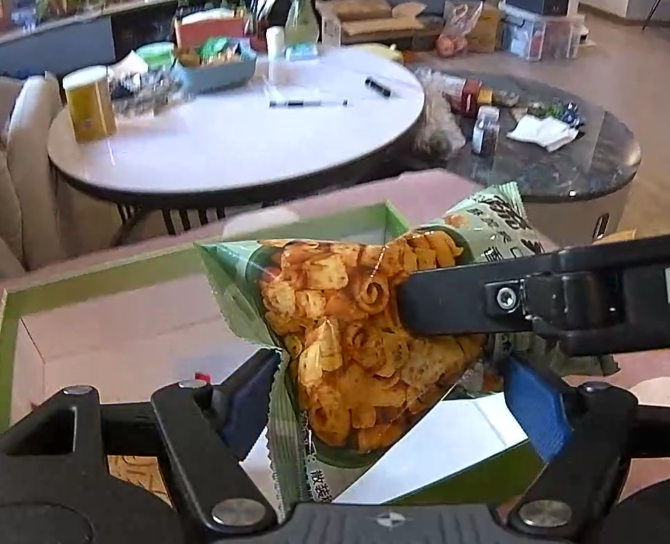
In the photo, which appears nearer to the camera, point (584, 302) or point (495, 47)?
point (584, 302)

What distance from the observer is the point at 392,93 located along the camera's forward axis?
0.979 metres

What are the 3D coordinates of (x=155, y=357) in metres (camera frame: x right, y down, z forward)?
(-0.123, 0.059, 0.342)

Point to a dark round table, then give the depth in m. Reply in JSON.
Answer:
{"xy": [559, 162], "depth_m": 0.935}

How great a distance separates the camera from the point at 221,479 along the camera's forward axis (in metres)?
0.072

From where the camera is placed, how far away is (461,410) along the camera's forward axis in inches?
12.00

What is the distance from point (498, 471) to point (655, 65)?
11.807ft

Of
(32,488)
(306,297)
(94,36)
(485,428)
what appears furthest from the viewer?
(94,36)

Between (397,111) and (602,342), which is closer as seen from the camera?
(602,342)

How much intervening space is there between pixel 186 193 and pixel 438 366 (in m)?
0.638

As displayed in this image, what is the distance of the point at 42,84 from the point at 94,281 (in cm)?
80.7

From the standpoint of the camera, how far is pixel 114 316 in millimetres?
334

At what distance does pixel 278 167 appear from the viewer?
0.755 meters

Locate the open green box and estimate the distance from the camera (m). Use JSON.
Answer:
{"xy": [6, 329], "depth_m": 0.281}

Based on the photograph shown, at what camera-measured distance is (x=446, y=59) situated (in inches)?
95.39

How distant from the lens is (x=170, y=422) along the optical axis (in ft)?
0.289

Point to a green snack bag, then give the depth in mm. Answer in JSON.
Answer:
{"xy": [363, 329], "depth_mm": 132}

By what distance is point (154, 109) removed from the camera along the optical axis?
0.947 meters

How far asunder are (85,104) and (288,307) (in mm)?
859

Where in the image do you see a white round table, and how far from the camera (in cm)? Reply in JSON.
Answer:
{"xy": [251, 134], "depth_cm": 84.5}

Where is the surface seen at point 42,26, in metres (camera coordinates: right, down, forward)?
(-1.274, -1.005, 1.797)
